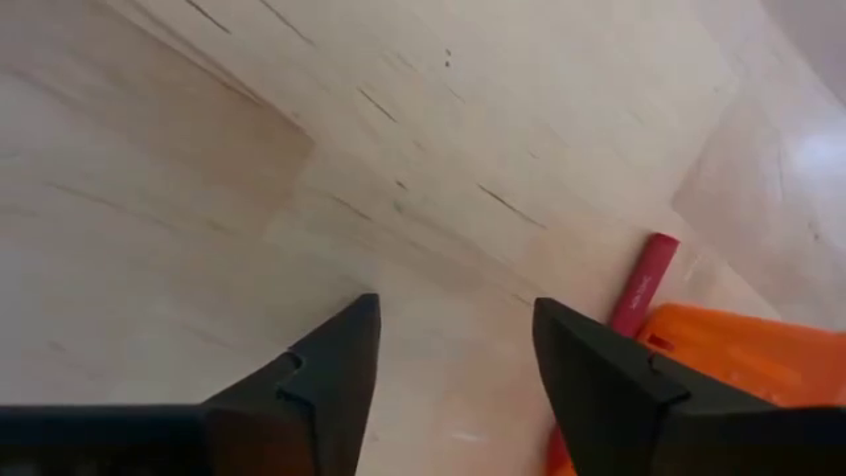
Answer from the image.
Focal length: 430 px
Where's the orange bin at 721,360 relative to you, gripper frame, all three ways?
Approximately 7.3 cm to the right, 1.7 cm down and 0.3 cm forward.
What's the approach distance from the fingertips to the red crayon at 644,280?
Something like 2.4 cm.
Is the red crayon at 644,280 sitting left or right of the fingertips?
Confirmed: right.
